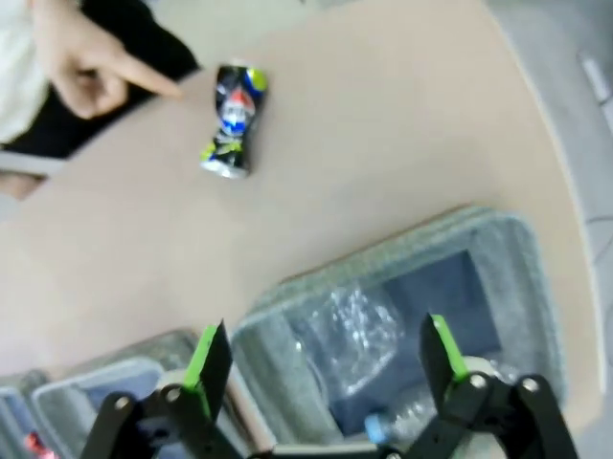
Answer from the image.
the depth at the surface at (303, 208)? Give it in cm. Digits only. 36.3
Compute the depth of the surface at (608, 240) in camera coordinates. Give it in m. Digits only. 0.991
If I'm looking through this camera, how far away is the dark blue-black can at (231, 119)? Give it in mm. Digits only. 326
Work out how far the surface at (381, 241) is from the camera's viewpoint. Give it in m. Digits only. 0.350
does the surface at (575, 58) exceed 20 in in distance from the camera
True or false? True
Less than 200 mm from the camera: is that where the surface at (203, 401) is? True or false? True
